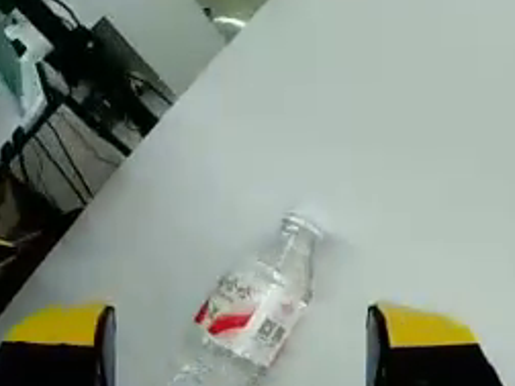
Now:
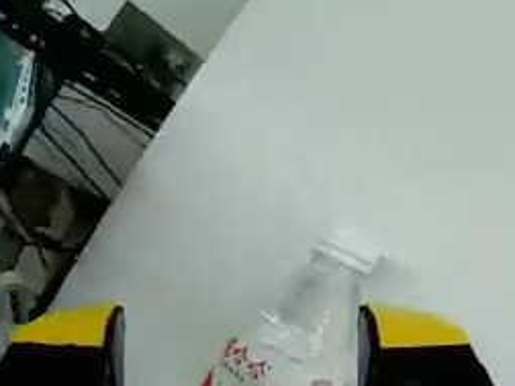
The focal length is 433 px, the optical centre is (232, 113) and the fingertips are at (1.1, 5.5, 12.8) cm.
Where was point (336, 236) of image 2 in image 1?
[300, 211]
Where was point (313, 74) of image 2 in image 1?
[287, 105]
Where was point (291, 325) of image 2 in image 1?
[268, 265]
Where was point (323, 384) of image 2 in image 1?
[288, 308]
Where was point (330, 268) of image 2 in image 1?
[296, 230]
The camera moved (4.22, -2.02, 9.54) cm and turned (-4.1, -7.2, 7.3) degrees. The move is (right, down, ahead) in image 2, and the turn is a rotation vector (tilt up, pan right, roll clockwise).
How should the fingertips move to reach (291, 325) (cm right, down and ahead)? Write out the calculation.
Same point in image 1: (268, 265)
Lens distortion: too large to triangulate
Depth ~ 17.4 cm
Right of the camera ~ 2.6 cm
Down from the camera ~ 9.5 cm
Offset = (right, down, depth) - fingertips = (2.6, 9.5, 17.4) - (1.1, 5.5, 12.8) = (1.5, 4.0, 4.6) cm
Between the fingers? no
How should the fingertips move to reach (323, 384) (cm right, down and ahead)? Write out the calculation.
Same point in image 1: (288, 308)
Lens distortion: too large to triangulate
Depth ~ 16.0 cm
Right of the camera ~ 4.0 cm
Down from the camera ~ 12.0 cm
Offset = (right, down, depth) - fingertips = (4.0, 12.0, 16.0) - (1.1, 5.5, 12.8) = (2.9, 6.5, 3.2) cm
Between the fingers? no
